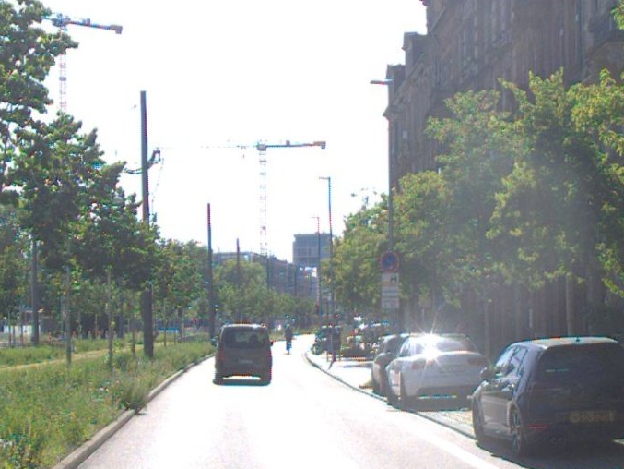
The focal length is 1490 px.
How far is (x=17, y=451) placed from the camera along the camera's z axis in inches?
619

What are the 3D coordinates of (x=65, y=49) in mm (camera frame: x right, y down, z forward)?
(-3168, -2259, 19252)

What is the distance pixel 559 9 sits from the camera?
52610 mm

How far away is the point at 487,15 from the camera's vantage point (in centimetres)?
6787

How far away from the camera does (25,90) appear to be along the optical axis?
62.6ft

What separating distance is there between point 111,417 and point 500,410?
686cm

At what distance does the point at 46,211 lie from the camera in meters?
28.4

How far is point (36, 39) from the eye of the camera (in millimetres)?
19276

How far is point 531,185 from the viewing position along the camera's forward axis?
29.5 m

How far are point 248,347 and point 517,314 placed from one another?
1943 cm

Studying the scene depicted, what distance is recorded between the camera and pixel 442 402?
30.5m

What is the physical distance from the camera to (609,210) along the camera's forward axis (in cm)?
3001

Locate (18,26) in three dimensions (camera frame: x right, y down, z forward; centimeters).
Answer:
(-376, -253, 1918)

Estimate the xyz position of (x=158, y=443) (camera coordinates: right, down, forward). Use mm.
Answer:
(-2111, 2719, 20201)
